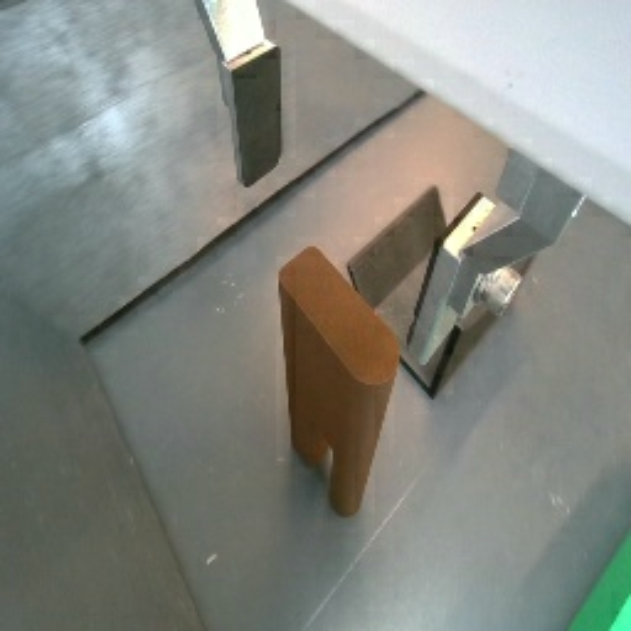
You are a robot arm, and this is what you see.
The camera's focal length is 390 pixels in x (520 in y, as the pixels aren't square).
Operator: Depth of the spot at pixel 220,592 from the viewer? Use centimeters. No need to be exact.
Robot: 25 centimeters
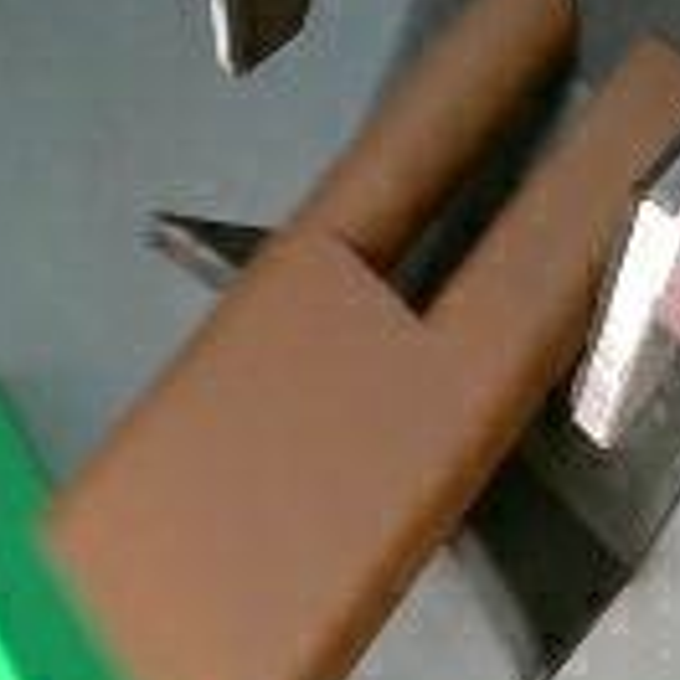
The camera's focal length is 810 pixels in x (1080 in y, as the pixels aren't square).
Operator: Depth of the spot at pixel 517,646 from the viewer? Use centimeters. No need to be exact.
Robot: 15 centimeters
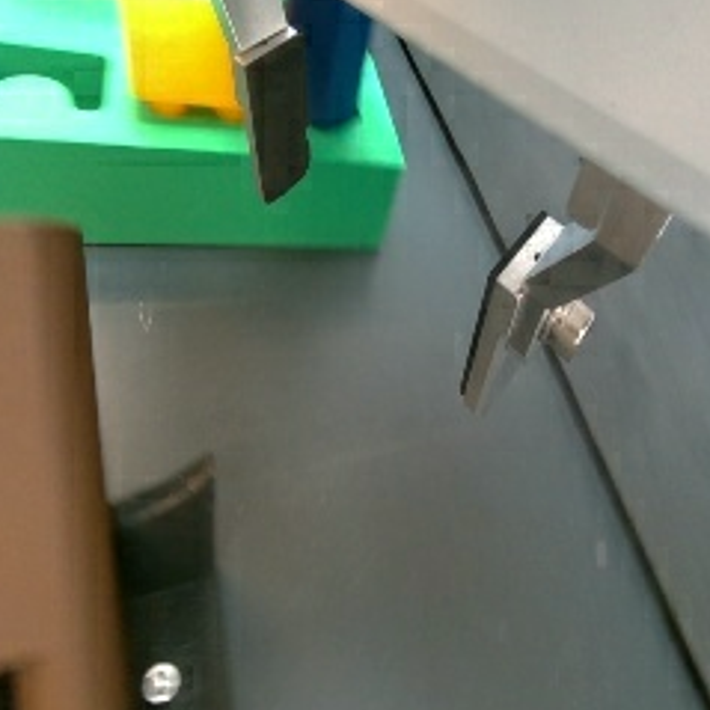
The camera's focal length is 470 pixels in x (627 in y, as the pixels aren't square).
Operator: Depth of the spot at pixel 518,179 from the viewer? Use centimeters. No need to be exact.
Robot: 33 centimeters
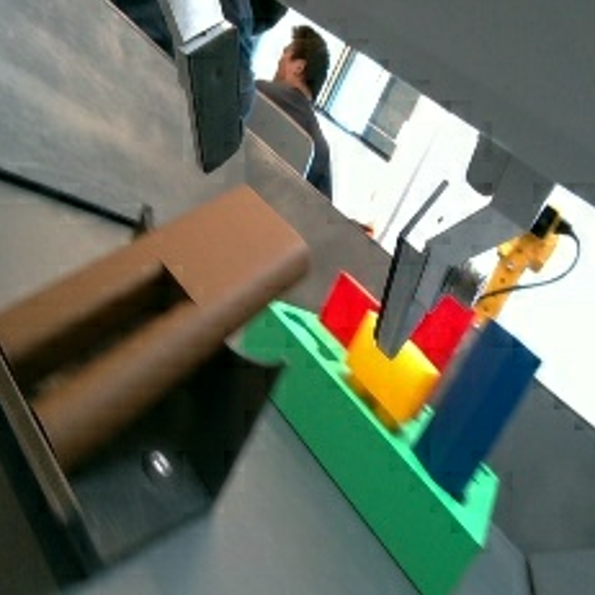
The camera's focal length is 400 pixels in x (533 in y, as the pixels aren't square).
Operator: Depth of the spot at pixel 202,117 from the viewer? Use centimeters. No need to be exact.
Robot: 15 centimeters
